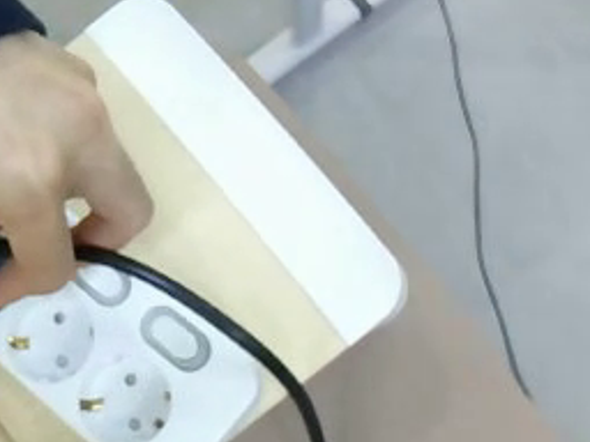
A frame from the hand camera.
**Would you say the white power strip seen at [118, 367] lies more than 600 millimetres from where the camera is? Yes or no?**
no

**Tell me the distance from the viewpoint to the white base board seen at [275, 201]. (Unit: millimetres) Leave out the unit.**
382

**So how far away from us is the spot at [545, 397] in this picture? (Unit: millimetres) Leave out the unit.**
1273

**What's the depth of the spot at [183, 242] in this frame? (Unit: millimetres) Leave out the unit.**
379

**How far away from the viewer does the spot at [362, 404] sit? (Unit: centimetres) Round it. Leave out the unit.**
41

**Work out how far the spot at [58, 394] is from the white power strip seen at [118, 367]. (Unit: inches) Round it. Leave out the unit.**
1

